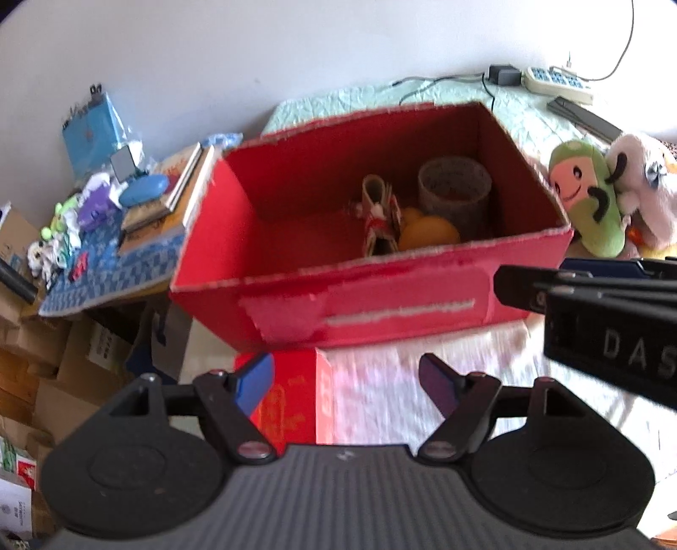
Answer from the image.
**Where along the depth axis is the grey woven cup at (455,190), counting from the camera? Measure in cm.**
~36.3 centimetres.

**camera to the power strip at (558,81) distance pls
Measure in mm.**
~449 millimetres.

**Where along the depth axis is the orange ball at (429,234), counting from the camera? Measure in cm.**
~26.3 centimetres.

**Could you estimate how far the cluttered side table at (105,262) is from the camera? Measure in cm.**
~48.7 centimetres.

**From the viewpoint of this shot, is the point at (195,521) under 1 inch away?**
No.

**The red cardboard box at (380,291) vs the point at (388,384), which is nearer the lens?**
The red cardboard box at (380,291).

